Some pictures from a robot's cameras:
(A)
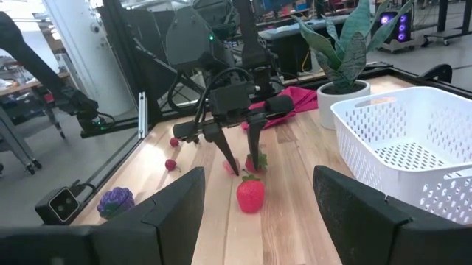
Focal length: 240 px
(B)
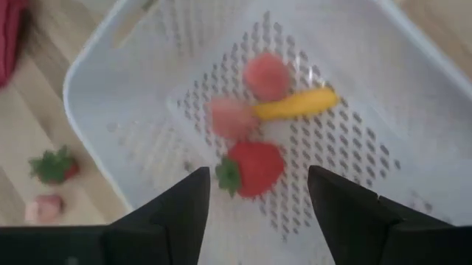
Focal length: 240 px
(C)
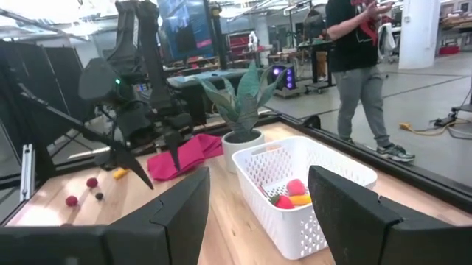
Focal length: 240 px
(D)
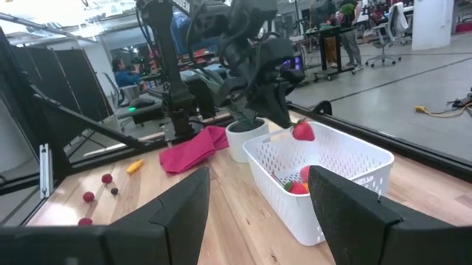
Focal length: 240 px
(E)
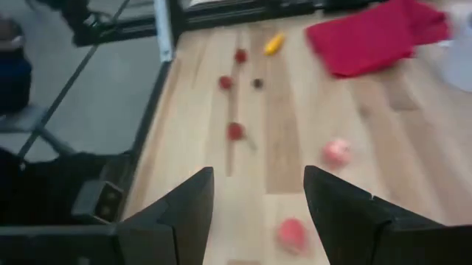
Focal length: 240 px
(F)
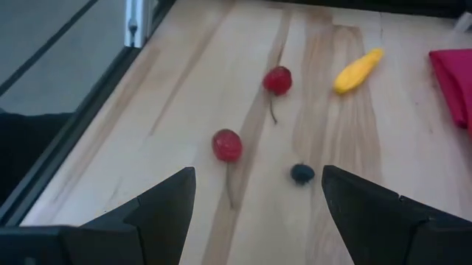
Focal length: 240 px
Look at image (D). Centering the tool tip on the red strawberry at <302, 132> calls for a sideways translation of 3.6 inches to the right.
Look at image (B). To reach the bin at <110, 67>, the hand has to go left.
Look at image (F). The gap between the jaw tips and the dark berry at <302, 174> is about 2.4 inches.
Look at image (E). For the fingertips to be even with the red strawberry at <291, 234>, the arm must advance 3.7 inches.
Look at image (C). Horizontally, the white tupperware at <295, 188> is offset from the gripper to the right.
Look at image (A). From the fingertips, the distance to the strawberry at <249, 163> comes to 11.8 inches.
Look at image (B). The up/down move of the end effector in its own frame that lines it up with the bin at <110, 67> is 1.7 inches up.
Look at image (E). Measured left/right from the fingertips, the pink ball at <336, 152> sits 4.3 inches to the right.
